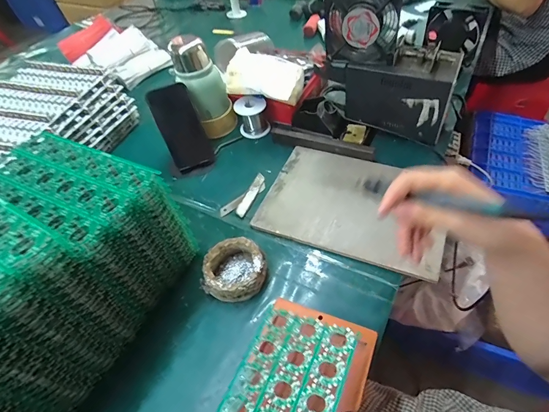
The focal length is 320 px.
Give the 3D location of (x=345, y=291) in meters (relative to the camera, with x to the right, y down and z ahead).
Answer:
(0.102, 0.121, 0.453)

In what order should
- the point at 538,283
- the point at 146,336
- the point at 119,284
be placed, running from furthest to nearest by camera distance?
the point at 146,336 → the point at 119,284 → the point at 538,283

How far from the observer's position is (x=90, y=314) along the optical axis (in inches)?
14.99

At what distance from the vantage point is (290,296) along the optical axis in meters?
0.46

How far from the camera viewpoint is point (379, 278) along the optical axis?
17.92 inches

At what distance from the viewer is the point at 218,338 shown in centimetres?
44.4

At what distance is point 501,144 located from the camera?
100.3cm

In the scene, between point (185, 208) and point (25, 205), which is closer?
point (25, 205)

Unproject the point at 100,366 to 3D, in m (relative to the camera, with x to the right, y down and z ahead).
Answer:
(-0.208, 0.194, 0.418)

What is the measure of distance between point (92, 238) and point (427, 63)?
1.776 feet

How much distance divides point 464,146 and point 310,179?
72.1 cm

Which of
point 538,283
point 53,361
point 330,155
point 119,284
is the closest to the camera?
point 538,283

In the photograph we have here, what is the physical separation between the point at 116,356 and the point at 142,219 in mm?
189

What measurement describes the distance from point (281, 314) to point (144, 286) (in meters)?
0.18

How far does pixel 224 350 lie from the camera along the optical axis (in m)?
0.43

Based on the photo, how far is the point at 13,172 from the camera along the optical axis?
41.0cm

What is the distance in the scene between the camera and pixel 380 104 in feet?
1.93

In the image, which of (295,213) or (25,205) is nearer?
(25,205)

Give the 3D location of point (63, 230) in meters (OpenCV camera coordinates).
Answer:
(-0.206, 0.024, 0.346)

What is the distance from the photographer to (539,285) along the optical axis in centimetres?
31.0

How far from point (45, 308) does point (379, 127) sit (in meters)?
0.56

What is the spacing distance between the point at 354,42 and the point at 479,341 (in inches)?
30.93

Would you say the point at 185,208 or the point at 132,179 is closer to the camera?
the point at 132,179
